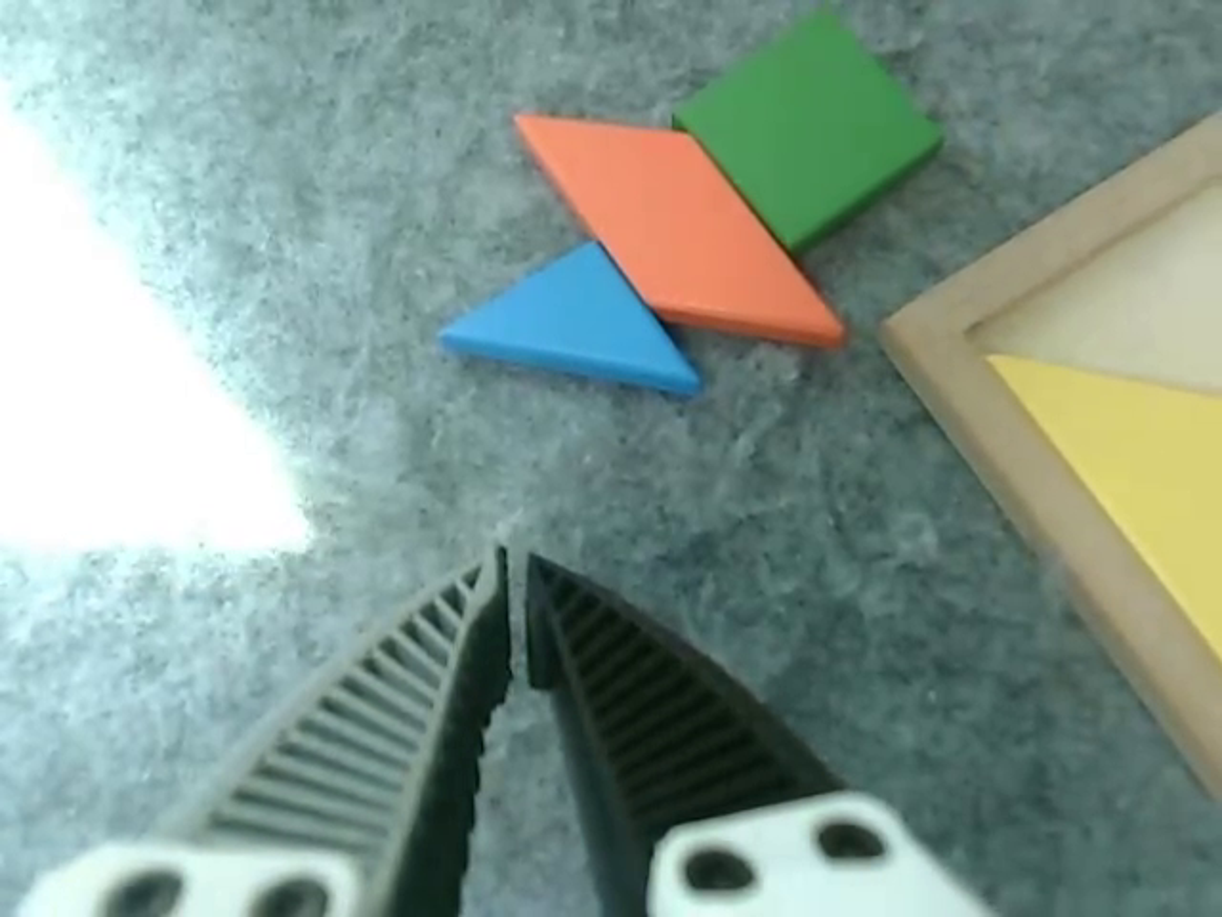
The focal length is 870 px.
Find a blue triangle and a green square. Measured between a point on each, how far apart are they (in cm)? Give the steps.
Blue triangle: at (573, 325), depth ≈ 13.9 cm
Green square: at (808, 123), depth ≈ 14.4 cm
Offset in the image plane ≈ 5.2 cm
Depth offset = 14.4 - 13.9 = 0.5 cm
Total distance = √(offset in the image plane² + depth offset²) = √(5.2² + 0.5²) = 5.2 cm
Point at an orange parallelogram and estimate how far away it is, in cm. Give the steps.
Location: (678, 228)
Opposite edges: (623, 273), (732, 185)
Size in pixels = √((732 - 623)² + (273 - 185)²) = 140 px
Actual size ≈ 2.3 cm
Distance = focal length · actual size / size in pixels = 870 · 2.3 / 140 = 14.3 cm
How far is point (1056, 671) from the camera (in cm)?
13.3
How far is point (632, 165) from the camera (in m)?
0.146
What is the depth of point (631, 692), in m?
0.096
